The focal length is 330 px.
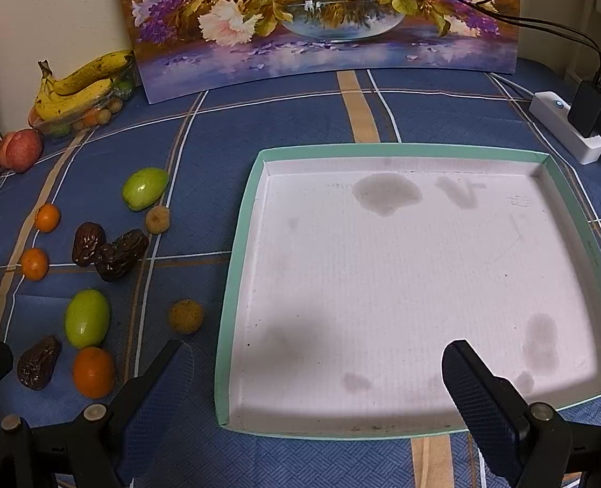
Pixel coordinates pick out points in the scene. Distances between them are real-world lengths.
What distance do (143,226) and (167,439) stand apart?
198 millimetres

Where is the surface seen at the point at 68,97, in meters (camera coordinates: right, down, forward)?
(-0.394, -0.248, 0.414)

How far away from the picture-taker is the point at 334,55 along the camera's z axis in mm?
408

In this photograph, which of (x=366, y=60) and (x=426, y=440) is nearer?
(x=426, y=440)

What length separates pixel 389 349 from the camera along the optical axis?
0.666 ft

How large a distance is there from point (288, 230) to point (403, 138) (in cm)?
15.8

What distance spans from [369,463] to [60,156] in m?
0.570

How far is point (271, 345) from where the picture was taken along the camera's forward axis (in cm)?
21.5

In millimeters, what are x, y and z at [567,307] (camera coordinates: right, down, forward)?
(210, 49, 194)

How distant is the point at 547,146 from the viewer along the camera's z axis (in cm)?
30.0

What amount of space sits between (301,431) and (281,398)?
0.083ft

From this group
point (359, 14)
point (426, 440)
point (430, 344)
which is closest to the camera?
point (426, 440)

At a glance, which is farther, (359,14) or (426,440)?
(359,14)

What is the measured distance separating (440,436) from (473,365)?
12.4cm

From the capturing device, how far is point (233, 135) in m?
0.354

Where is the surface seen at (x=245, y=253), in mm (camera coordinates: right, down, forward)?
(-41, 7, 244)

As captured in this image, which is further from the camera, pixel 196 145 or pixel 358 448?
pixel 196 145

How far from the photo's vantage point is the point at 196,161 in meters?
0.338

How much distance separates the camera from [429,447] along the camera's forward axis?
0.164 m

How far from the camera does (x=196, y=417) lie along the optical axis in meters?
0.193

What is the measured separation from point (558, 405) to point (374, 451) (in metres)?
0.136

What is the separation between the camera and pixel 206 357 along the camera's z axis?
21.7 cm

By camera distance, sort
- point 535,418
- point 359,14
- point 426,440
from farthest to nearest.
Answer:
point 359,14
point 426,440
point 535,418
